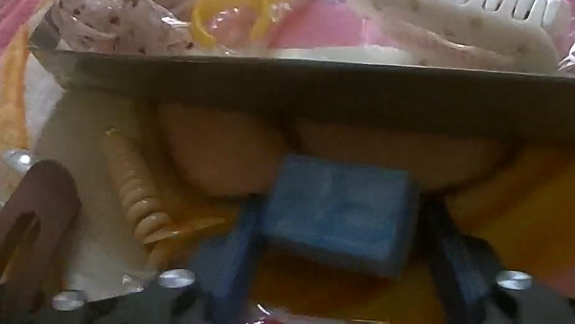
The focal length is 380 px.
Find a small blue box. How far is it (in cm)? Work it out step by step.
Location: (335, 214)
Endpoints: (266, 204), (414, 227)
Size in the image = sqrt((414 - 266)**2 + (227 - 204)**2) = 150 px
Real size ~ 4.4 cm
Depth = focal length * real size / size in the image = 380 * 4.4 / 150 = 11.1 cm
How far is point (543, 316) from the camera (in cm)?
6.2
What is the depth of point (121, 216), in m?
0.135
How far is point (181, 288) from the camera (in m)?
0.072
